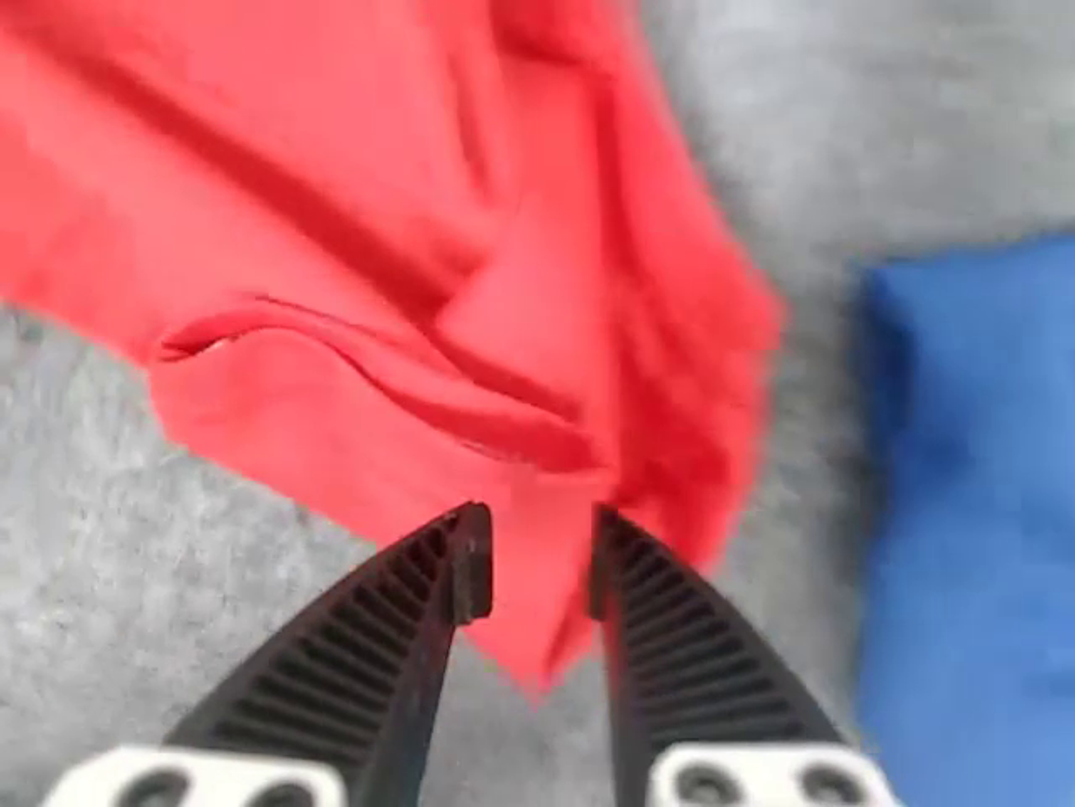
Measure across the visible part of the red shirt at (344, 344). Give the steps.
Real size: about 16.3 cm
Endpoints: (104, 344), (776, 344)
Apparent size = 776 - 104 = 672 px
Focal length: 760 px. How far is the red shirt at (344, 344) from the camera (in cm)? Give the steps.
Depth = focal length * real size / apparent size = 760 * 16.3 / 672 = 18.4 cm
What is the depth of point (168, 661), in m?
0.20
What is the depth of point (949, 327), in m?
0.17
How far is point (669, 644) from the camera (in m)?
0.10
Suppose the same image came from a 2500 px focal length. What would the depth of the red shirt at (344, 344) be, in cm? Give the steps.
Depth = focal length * real size / apparent size = 2500 * 16.3 / 672 = 60.6 cm
